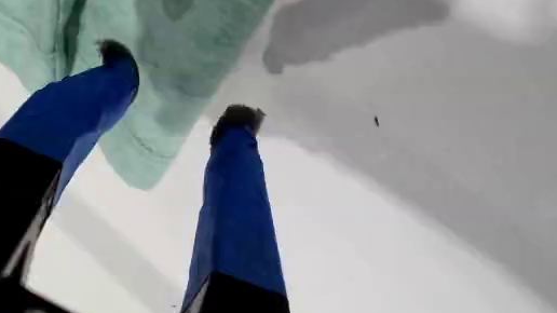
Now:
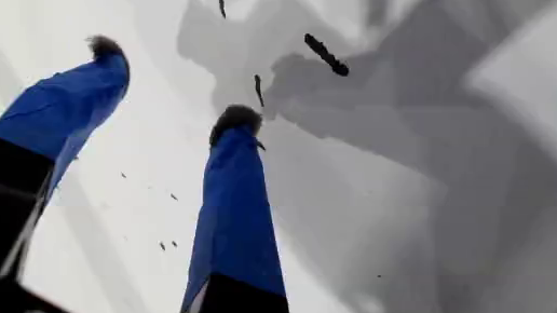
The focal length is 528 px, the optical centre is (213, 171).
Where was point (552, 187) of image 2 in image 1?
out of view
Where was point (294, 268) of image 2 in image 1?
out of view
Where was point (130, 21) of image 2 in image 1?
[391, 241]
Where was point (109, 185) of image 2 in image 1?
out of view
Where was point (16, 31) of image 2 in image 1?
[173, 225]
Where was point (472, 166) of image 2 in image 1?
out of view
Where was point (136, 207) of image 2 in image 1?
out of view
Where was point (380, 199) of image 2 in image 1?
out of view
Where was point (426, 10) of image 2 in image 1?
out of view
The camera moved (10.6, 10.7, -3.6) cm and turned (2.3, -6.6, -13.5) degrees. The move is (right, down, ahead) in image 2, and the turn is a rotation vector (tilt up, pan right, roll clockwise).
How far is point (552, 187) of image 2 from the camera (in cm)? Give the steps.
In image 1: out of view, so can't triangulate
Estimated depth ≈ 12.2 cm
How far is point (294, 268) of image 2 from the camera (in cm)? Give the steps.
In image 1: out of view, so can't triangulate
Estimated depth ≈ 18.9 cm
